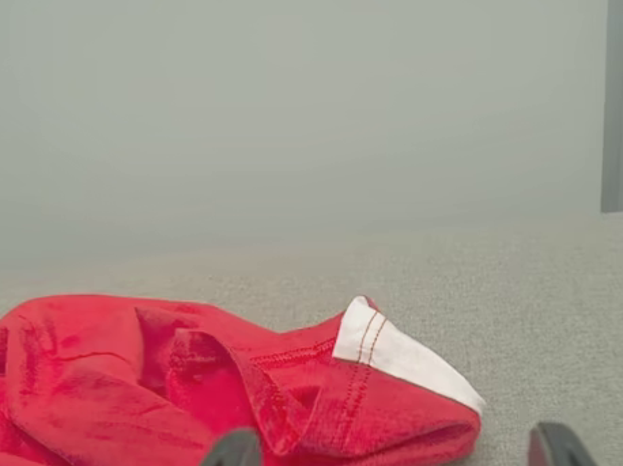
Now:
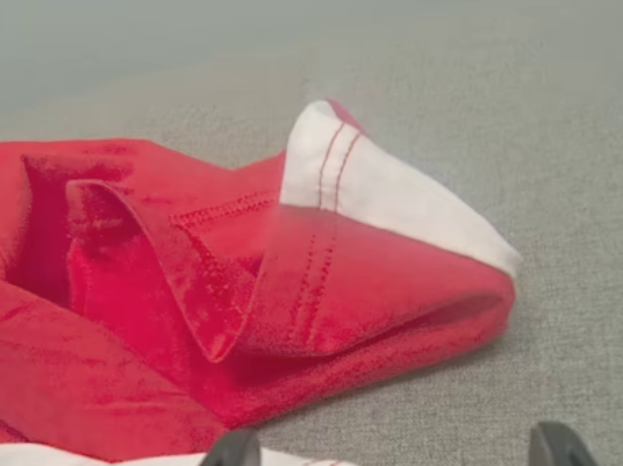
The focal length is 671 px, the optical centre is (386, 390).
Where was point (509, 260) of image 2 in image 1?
[478, 404]
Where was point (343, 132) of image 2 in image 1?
[376, 317]
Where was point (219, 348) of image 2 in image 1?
[283, 445]
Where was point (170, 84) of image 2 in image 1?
[207, 263]
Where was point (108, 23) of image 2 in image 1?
[131, 203]
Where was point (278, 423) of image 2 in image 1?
out of view
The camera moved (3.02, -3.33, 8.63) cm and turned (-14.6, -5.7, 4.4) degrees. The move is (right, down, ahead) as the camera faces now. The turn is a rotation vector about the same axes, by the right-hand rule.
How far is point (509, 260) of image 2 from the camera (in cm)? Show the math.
Match in image 1: (478, 404)
Lens distortion: small
Corrected for the turn = (478, 404) rotated by (14.6, 5.7, -4.4) degrees = (545, 218)
Parallax in y = 218 - 260 = -42 px
Pixels from centre = 218 - 390 = -172 px
Depth = (focal length * move down - pixels from centre * move ahead) / parallax = (671 * (-3.33) - (-172) * 8.63) / (-42) = (-2234.43 - (-1484.36)) / (-42) = -750.07 / (-42) = 17.9 cm
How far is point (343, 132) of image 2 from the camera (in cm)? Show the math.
Match in image 1: (376, 317)
Lens distortion: small
Corrected for the turn = (376, 317) rotated by (14.6, 5.7, -4.4) degrees = (432, 133)
Parallax in x = 432 - 343 = 89 px
Pixels from centre = 432 - 386 = 46 px
Depth = (focal length * move right - pixels from centre * move ahead) / parallax = (671 * 3.02 - 46 * 8.63) / 89 = (2026.42 - 396.98) / 89 = 1629.44 / 89 = 18.3 cm
